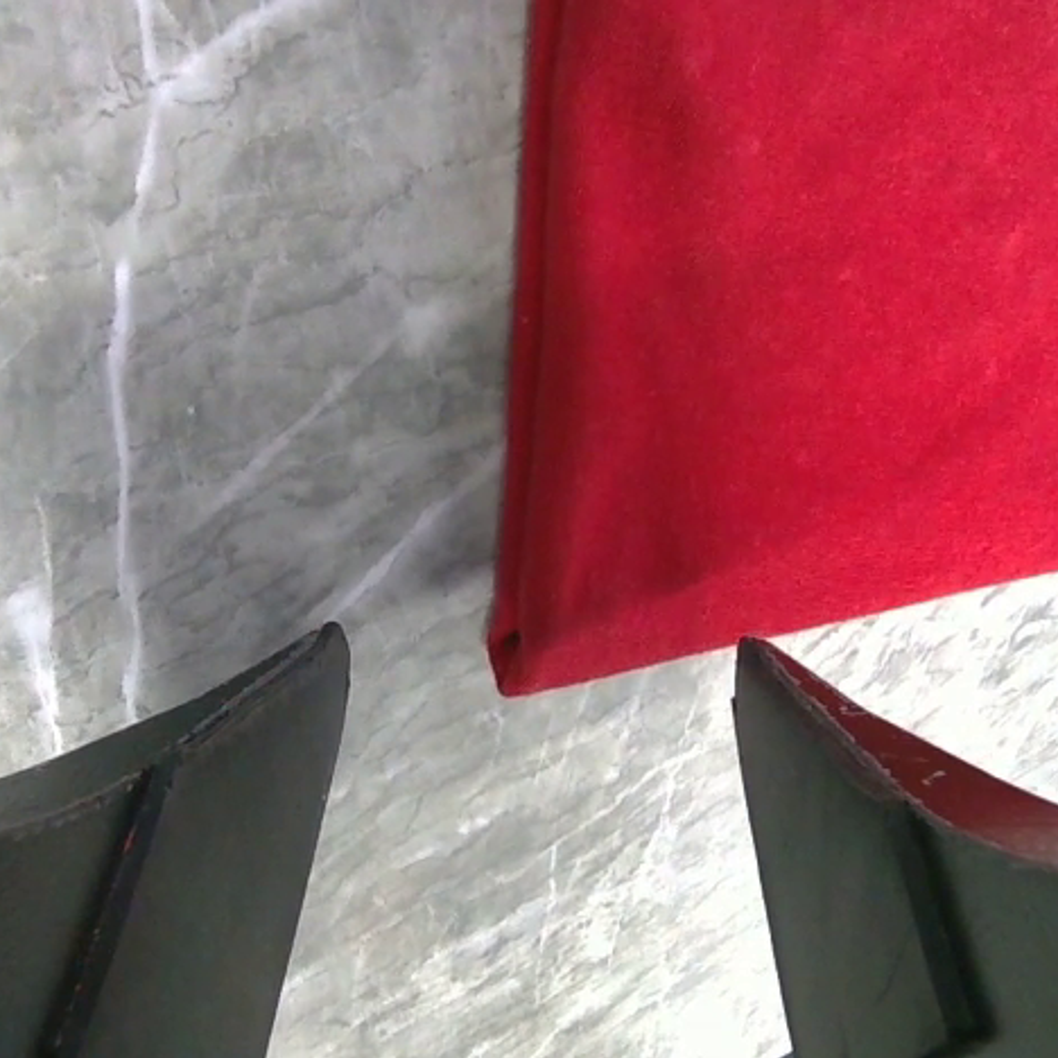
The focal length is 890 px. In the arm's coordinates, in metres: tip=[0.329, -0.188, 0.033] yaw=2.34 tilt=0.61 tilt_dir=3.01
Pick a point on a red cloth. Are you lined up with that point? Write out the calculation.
Red cloth: pixel (909, 292)
Spot straight below the gripper: (490, 596)
Error right in the picture: about 0.081 m
Error up in the picture: about 0.050 m
Picture right, in the arm's axes = (cos(yaw), sin(yaw)) = (cos(2.34), sin(2.34)) = (-0.696, 0.718)
Picture up, in the arm's axes = (-sin(yaw), cos(yaw)) = (-0.718, -0.696)
Move = error right * picture right + error up * picture up = 0.081 * (-0.696, 0.718) + 0.050 * (-0.718, -0.696) = (-0.092, 0.023) m
Goal = tip + move = (0.329, -0.188) + (-0.092, 0.023) = (0.237, -0.165) m
Distance to move = sqrt((-0.092)^2 + 0.023^2) = 0.095 m
Lined up (within 0.02 m)? 0.095 >= 0.02, so no
